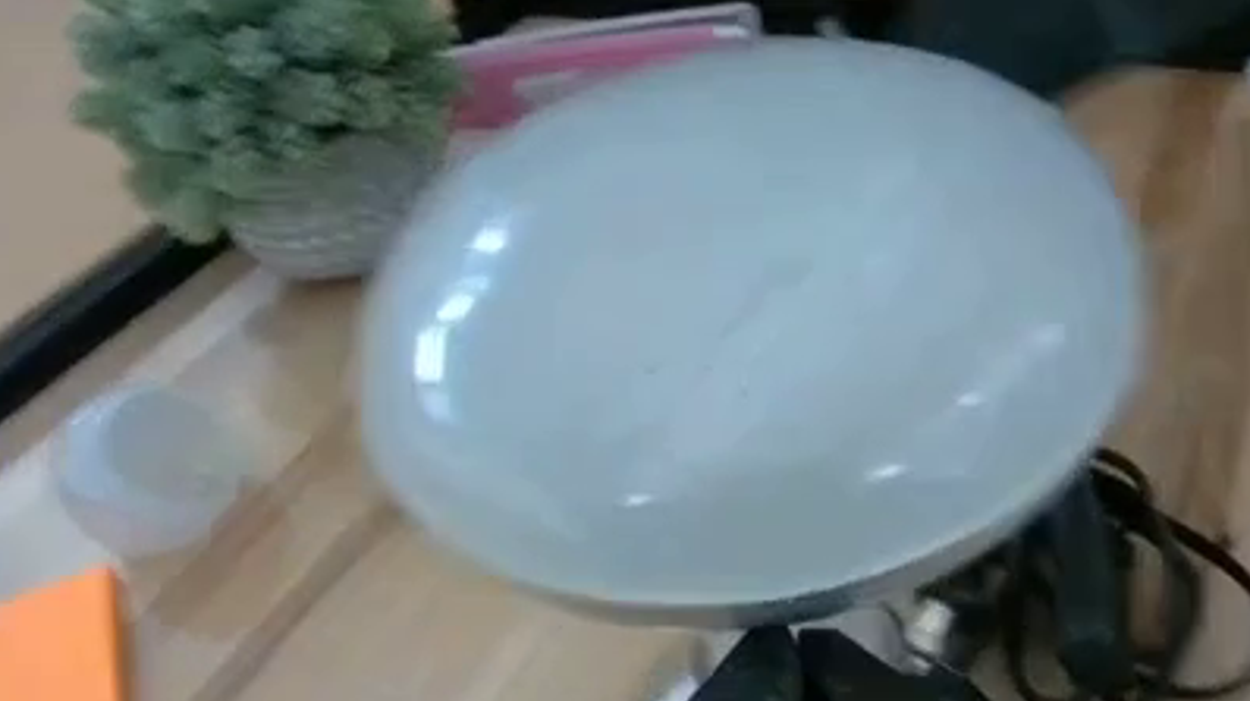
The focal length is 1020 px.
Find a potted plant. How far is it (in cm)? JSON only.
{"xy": [262, 36], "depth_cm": 35.7}
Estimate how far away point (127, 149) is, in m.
0.381
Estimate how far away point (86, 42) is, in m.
0.367
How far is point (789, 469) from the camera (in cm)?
10.8
